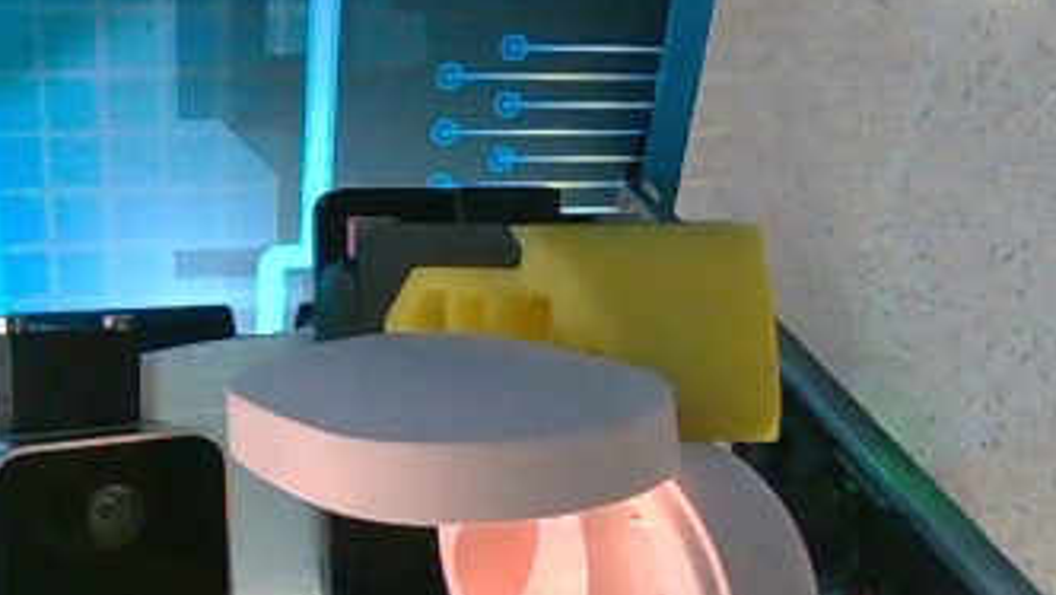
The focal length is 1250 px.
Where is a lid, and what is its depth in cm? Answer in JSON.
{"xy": [380, 427], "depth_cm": 12.0}
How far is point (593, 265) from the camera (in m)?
0.154
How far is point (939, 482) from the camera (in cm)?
51.3
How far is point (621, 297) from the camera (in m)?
0.152
